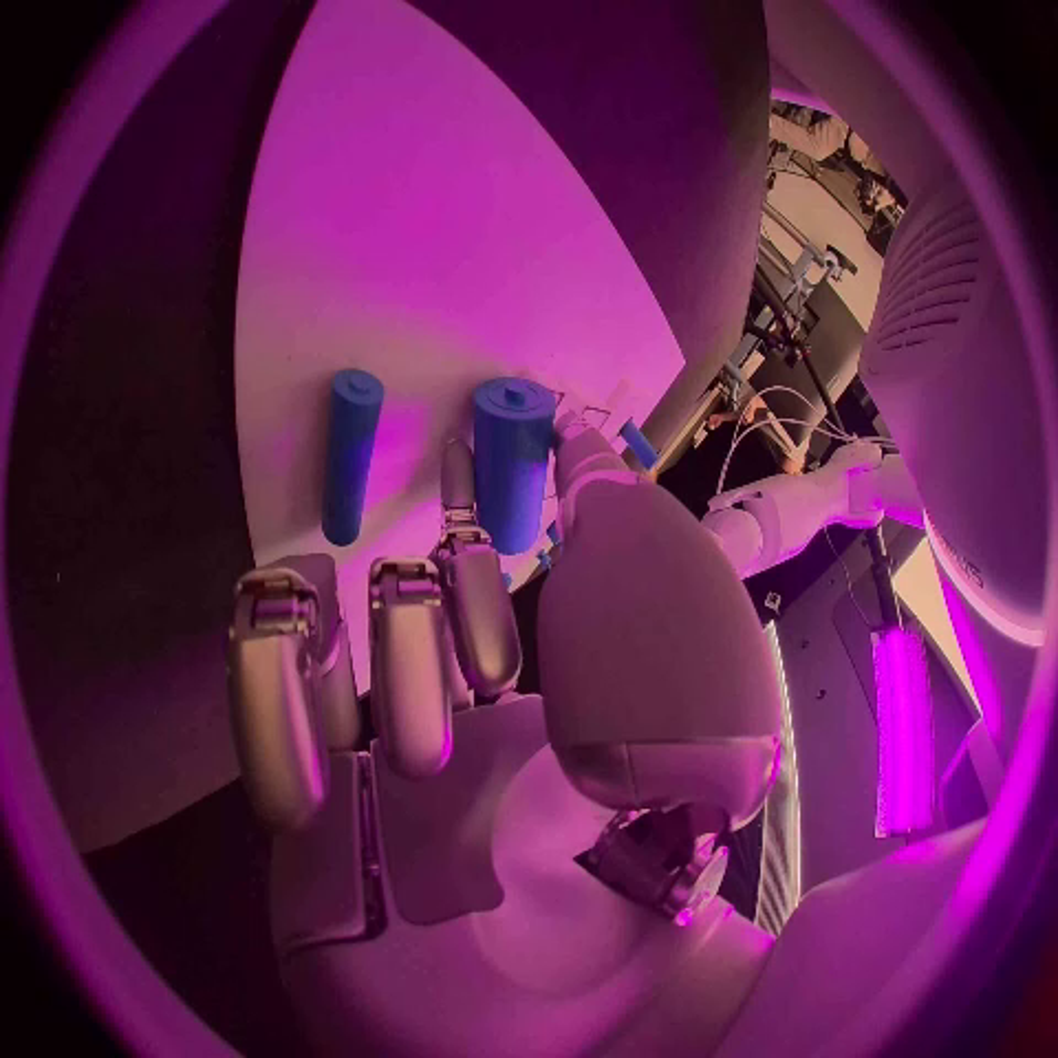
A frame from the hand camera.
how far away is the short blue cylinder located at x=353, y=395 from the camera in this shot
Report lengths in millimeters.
~65 mm
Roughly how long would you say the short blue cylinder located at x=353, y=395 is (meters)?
~0.047 m
